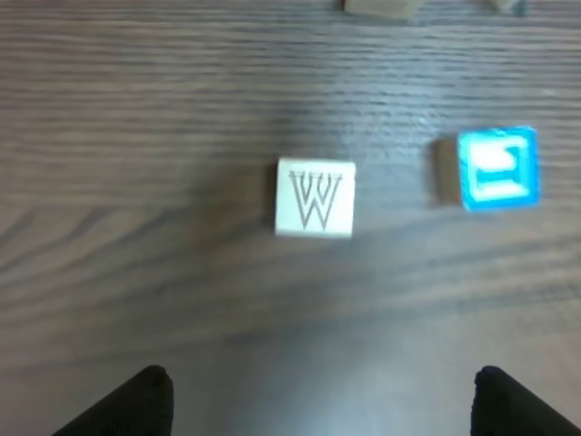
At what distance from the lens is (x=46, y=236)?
0.213 meters

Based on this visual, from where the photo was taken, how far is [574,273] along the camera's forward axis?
205 millimetres

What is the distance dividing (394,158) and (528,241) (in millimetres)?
74

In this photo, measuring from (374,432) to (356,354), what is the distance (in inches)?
1.64

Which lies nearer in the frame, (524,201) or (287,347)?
(524,201)

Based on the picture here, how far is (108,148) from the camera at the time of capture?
0.681ft

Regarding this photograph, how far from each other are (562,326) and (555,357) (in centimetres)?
1.6

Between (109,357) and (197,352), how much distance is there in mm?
42

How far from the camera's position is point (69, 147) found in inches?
8.20

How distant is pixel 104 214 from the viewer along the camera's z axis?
21.1cm

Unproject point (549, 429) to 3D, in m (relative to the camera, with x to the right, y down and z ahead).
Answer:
(0.039, 0.032, 0.064)

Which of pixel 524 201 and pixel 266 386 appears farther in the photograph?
pixel 266 386

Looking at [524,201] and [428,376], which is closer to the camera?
[524,201]

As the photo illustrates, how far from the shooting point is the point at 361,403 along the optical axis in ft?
0.707

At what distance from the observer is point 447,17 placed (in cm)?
19.6

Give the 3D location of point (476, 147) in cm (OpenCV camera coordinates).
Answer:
(7.2, -2.7, 17.1)

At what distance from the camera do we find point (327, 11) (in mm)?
198

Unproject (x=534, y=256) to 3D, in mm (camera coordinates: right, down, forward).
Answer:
(114, 18, 205)

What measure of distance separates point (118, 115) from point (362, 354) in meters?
0.156

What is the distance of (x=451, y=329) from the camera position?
21.0 cm

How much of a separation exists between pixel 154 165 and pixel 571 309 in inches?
8.12
